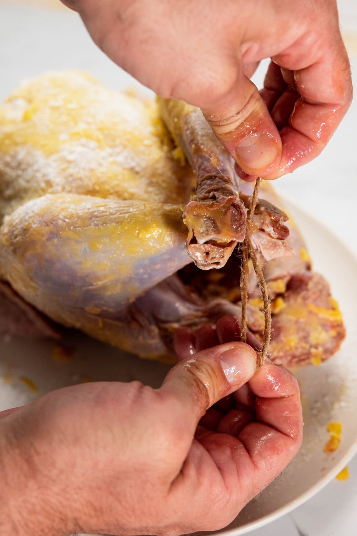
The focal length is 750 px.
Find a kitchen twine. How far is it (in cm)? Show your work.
Position in the image: (259, 278)
Endpoints: (256, 180), (259, 367)
Size in the image = √((259 - 256)² + (367 - 180)²) = 187 px
Physical size ≈ 9.5 cm
Distance from the camera = focal length · physical size / size in the image = 750 · 9.5 / 187 = 38.1 cm
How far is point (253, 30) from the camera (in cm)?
32.4
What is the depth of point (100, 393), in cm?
34.2
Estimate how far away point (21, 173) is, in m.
0.492
